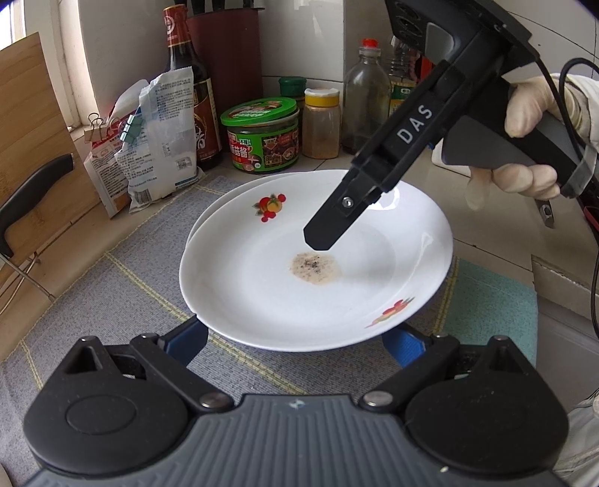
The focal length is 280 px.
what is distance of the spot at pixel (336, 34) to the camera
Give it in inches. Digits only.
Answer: 11.8
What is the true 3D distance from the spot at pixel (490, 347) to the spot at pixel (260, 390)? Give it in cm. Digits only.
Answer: 13.9
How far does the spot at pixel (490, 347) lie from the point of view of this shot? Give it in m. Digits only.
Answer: 0.075
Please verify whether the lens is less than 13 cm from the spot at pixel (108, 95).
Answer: nope
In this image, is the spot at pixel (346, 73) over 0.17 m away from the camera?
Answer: yep
